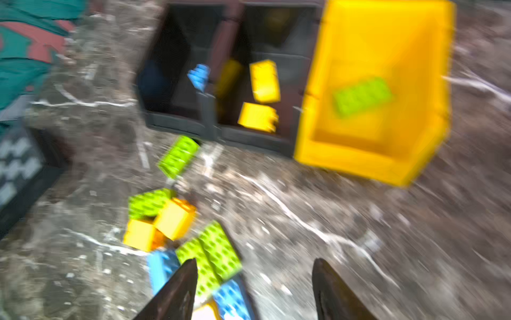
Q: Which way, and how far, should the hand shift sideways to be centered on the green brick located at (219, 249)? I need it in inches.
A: 1.7 to the left
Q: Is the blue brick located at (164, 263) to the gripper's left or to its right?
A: left
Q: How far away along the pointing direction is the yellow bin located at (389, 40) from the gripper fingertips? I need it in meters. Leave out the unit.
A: 0.209
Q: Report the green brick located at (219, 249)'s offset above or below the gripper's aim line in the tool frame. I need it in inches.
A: 4.5 down
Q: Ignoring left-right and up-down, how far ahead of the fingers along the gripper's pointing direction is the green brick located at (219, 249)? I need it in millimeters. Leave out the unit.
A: 107
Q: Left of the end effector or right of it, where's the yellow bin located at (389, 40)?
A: right
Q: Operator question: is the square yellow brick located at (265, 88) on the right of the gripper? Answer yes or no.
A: Yes.
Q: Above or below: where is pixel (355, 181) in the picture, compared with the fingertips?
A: Above.
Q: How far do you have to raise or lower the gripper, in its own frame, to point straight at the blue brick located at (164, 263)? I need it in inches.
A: 4.9 down
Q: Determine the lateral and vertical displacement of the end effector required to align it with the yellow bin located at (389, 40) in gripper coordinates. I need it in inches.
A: 7.0 to the right, 4.7 up
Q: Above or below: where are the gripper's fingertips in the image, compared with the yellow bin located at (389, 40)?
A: Below.
